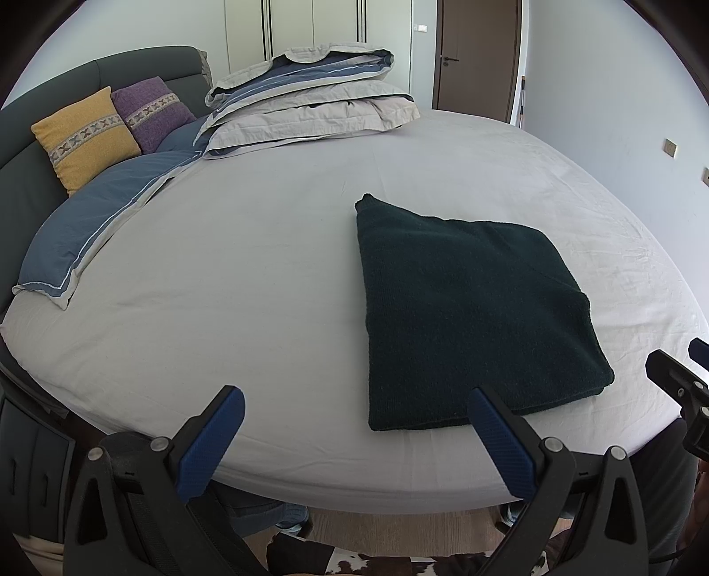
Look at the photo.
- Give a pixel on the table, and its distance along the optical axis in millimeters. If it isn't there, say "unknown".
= unknown
- Can you see whether point column 535, row 484 or point column 435, row 284 is farther from the camera?
= point column 435, row 284
- how far between the dark green knitted garment seen at column 469, row 310 and point column 490, row 246
Give it in millimeters. Leave out the unit. If it isn't there, say "unknown".
= 114
